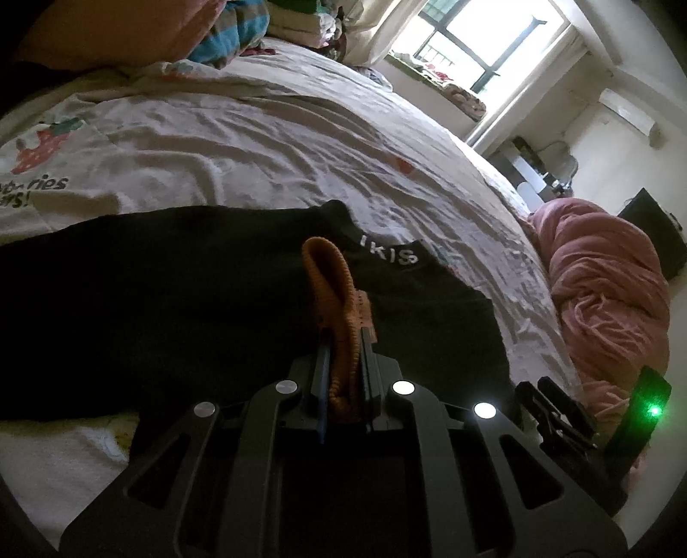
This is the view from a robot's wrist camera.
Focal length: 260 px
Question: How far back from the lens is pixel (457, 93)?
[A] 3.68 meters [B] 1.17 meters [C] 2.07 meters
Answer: [C]

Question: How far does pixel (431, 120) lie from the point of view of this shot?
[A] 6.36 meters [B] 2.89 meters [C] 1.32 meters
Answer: [C]

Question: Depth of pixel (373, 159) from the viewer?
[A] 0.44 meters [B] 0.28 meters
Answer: [A]

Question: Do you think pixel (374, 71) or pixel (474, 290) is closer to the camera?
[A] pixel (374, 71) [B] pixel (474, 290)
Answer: [B]

